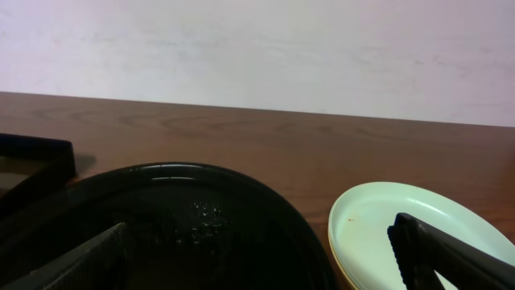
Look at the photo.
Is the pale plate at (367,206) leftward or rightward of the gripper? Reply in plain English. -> Relative to the end effector, the pale plate at (367,206) falls on the right.
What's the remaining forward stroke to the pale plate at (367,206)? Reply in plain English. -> Along the gripper's pointing direction, the pale plate at (367,206) lies ahead of the fingertips by 19.6 cm.
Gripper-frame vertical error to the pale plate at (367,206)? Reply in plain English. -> In the gripper frame, the vertical correction needed to align with the pale plate at (367,206) is 13.8 cm down.
